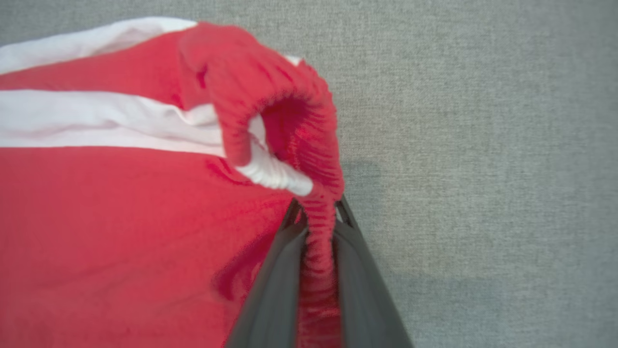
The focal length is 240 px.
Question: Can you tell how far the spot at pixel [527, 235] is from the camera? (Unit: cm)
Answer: 12.1 cm

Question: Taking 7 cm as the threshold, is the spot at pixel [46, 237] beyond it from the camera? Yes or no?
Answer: Yes

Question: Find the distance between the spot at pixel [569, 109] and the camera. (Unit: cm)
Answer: 12.1 cm

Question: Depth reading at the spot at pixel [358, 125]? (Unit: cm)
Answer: 12.3 cm

